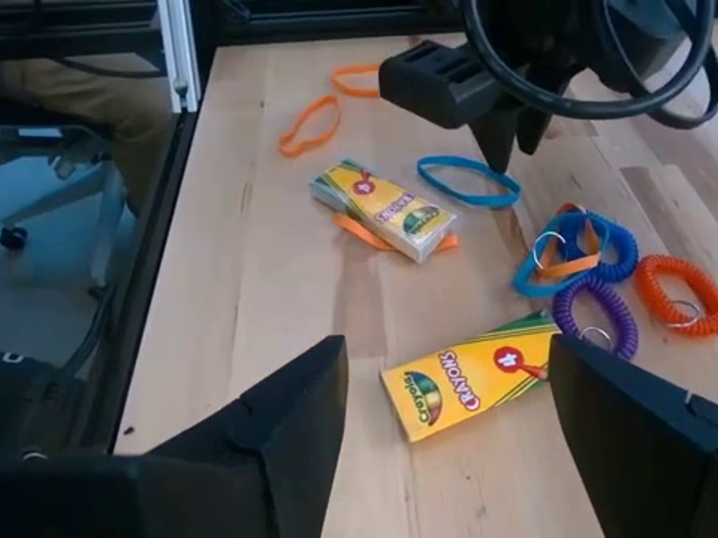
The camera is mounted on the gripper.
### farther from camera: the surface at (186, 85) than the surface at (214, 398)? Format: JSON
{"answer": true}

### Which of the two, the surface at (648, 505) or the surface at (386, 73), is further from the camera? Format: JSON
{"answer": "surface at (386, 73)"}

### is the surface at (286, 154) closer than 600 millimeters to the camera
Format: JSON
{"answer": true}

